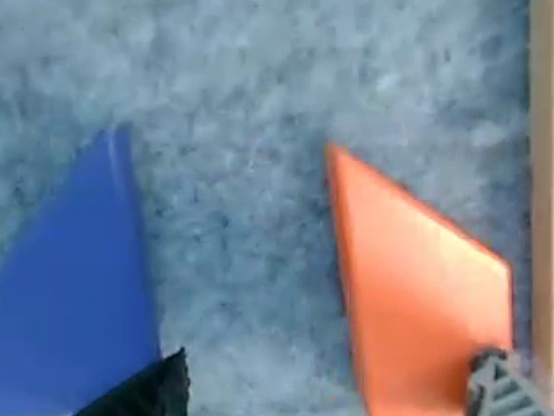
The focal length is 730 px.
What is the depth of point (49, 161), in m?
0.11
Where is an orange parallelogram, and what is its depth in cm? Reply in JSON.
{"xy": [424, 290], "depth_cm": 11.2}
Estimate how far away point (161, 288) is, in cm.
11.7
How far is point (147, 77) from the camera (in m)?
0.10
